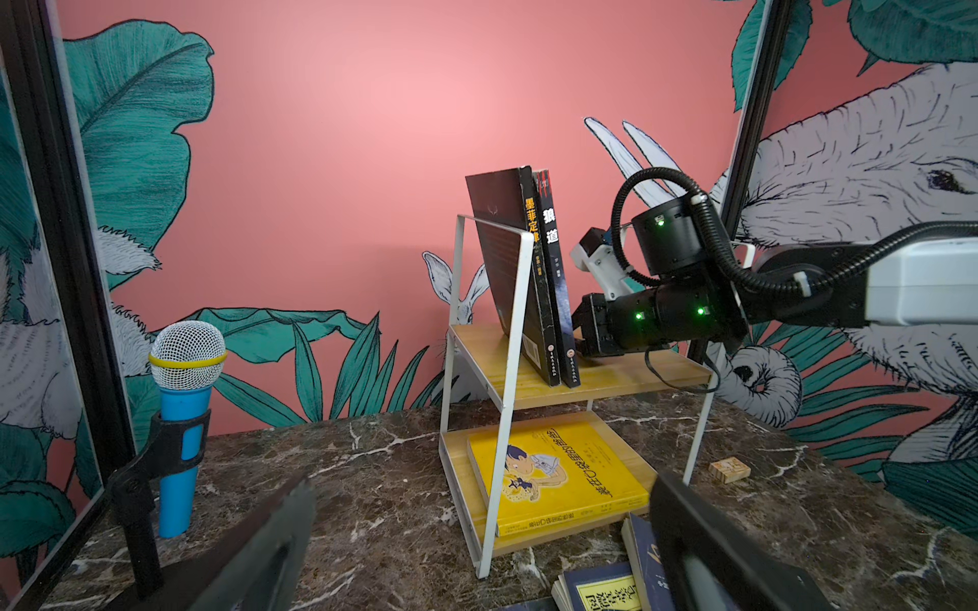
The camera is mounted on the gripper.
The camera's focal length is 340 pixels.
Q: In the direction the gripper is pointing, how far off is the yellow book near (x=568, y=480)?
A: 9.5 inches
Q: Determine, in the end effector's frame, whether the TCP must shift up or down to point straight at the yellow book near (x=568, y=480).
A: down
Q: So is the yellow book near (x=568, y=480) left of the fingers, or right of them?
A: right
